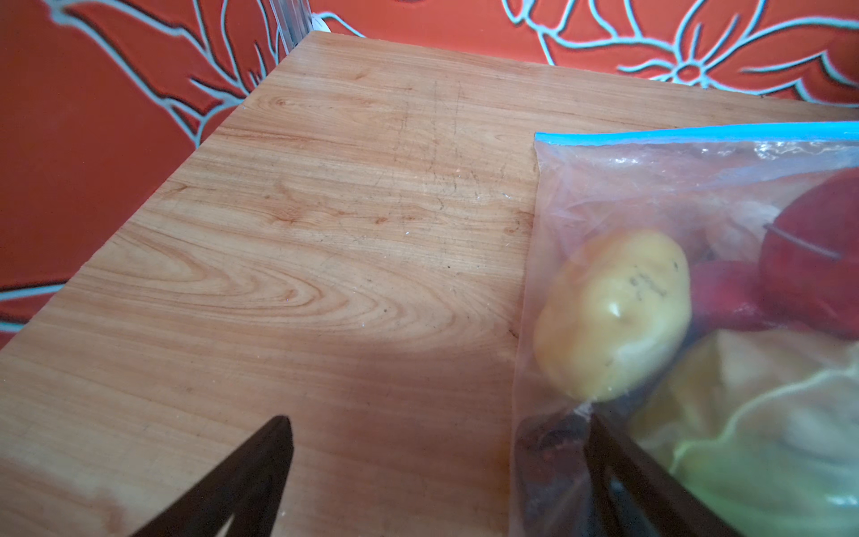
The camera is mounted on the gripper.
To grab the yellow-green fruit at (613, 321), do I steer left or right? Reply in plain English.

Easy: right.

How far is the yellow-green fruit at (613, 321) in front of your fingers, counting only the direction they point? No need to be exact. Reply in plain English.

41 mm ahead.

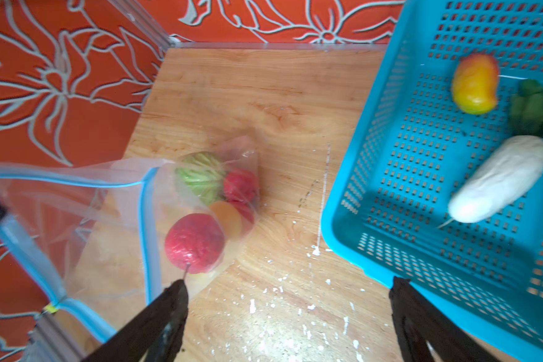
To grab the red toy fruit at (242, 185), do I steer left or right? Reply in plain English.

Easy: left.

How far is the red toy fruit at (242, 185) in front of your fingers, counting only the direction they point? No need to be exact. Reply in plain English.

242 mm ahead.

